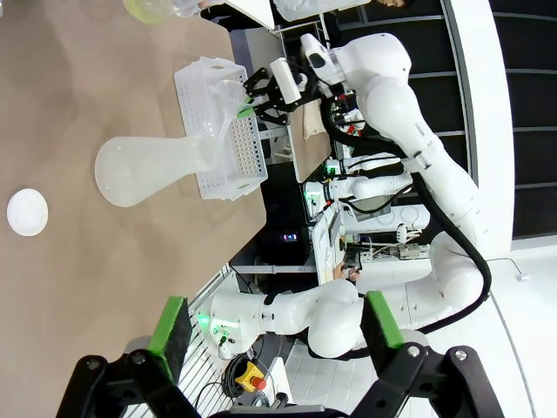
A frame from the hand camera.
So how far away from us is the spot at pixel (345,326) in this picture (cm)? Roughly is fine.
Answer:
67 cm.
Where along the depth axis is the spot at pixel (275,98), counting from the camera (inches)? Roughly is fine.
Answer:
23 in.
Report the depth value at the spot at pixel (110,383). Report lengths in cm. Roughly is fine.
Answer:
9 cm.
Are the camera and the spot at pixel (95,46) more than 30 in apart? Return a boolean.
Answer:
False
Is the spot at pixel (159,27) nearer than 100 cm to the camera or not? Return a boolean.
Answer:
True
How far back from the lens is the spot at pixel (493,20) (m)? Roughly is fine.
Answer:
3.10 m.
